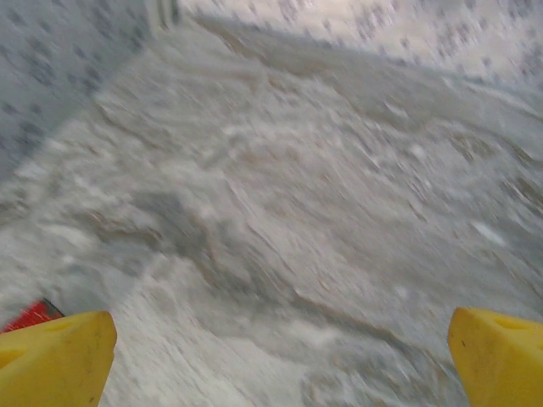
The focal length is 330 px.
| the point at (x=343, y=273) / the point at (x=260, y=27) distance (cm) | 39.4 |
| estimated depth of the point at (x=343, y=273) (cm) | 27.0 |
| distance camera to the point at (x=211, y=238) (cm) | 27.8 |
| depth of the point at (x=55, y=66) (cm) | 39.2 |
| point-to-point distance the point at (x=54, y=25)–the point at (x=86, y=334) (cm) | 43.0 |
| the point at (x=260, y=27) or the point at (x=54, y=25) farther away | point at (x=260, y=27) |
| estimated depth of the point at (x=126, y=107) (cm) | 36.3 |
